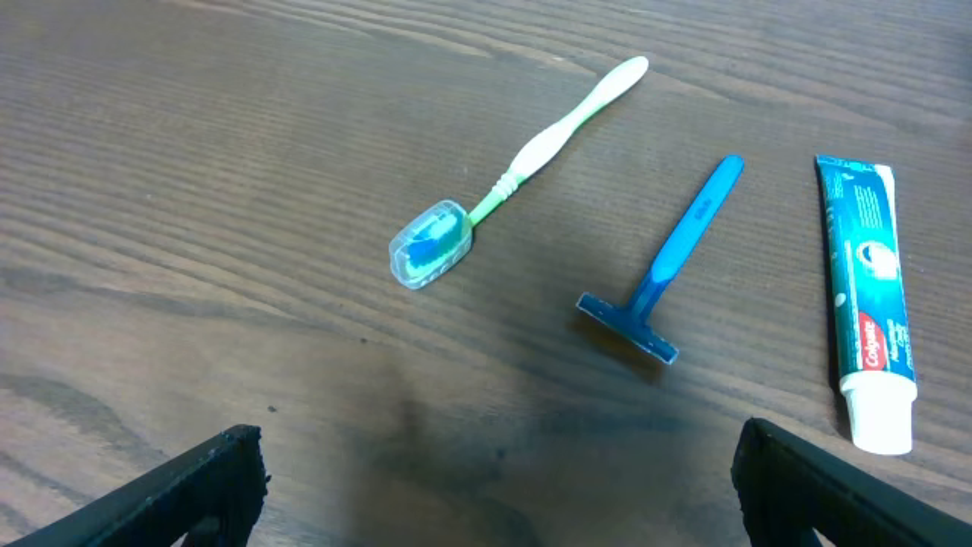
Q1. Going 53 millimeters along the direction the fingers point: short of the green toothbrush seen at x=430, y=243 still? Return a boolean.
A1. True

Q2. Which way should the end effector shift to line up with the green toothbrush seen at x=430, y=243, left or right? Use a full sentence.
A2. With respect to the fingers, the green toothbrush seen at x=430, y=243 is located on the left.

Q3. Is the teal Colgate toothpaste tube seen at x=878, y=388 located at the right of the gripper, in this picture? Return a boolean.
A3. True

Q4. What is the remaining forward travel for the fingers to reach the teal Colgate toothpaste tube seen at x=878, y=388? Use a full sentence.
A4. Along the tool axis, the teal Colgate toothpaste tube seen at x=878, y=388 sits beyond the tool tip by 6.5 centimeters.

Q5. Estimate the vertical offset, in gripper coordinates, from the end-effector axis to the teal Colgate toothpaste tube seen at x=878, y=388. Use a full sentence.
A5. In gripper coordinates, the vertical correction needed to align with the teal Colgate toothpaste tube seen at x=878, y=388 is 3.8 centimeters down.

